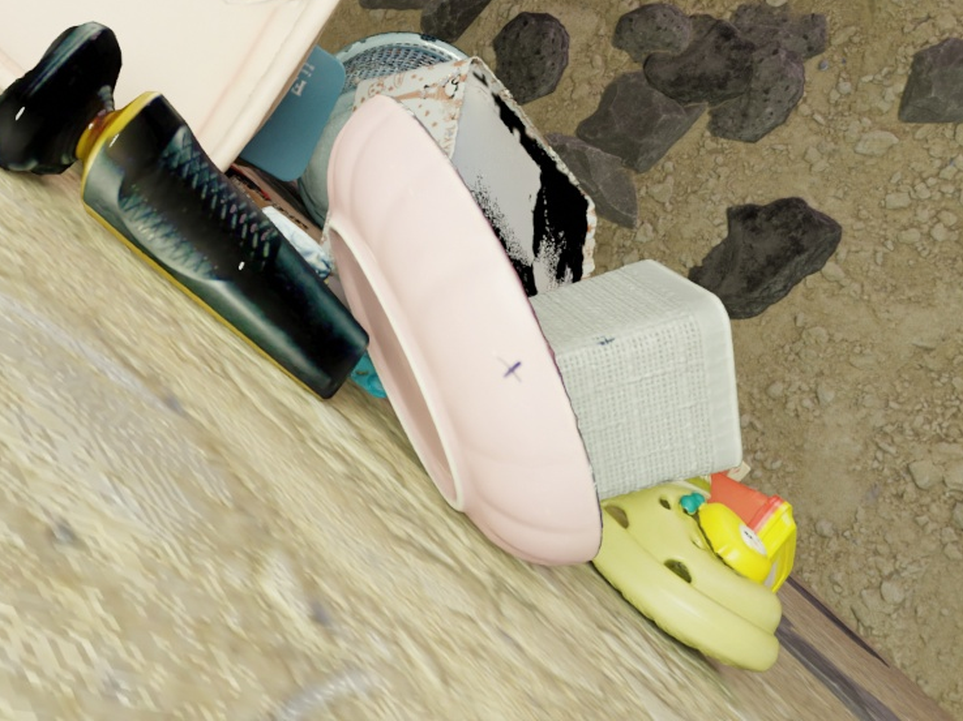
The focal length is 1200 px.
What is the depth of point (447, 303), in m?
0.439
